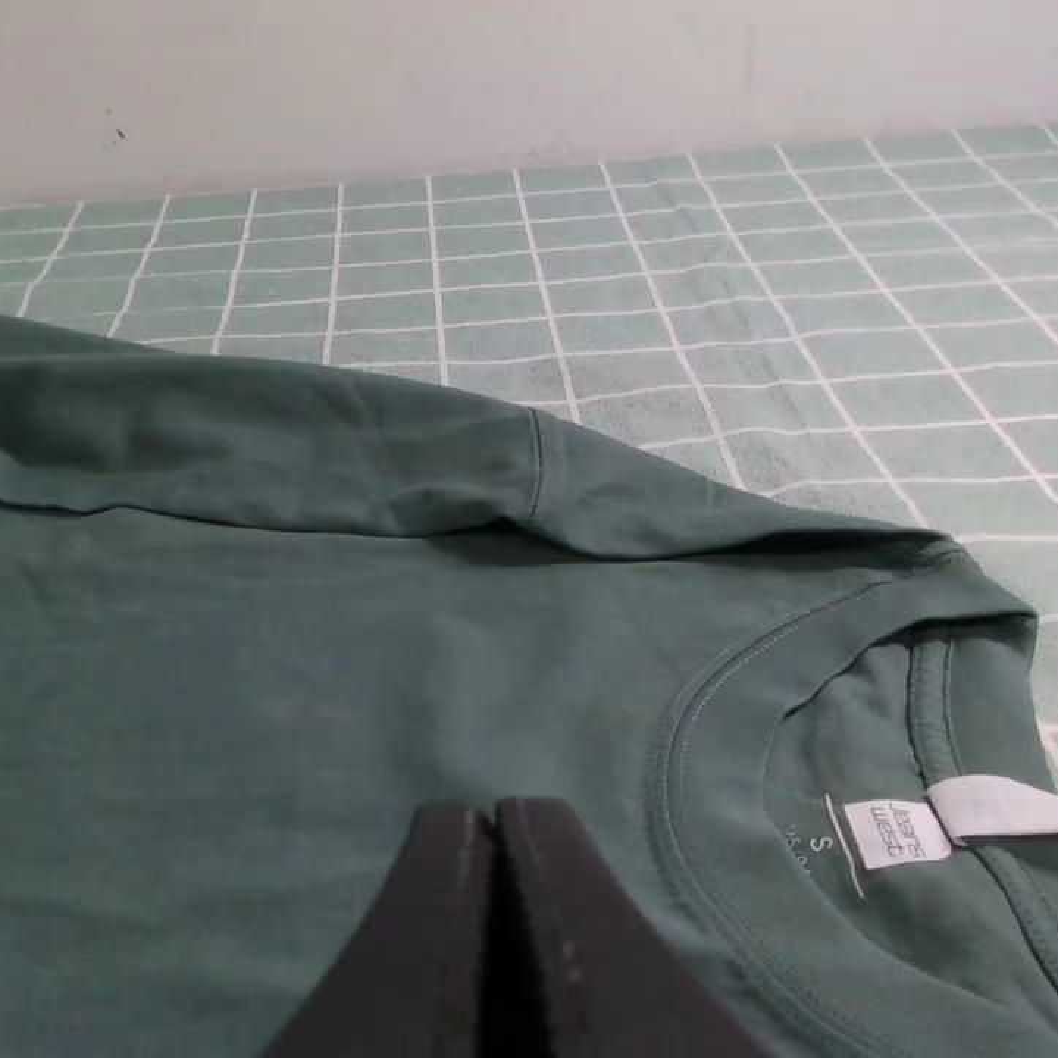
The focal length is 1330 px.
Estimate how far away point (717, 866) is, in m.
0.31
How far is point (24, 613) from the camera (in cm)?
41.5
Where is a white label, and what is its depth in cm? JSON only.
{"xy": [895, 825], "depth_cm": 31.1}
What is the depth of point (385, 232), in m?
0.68
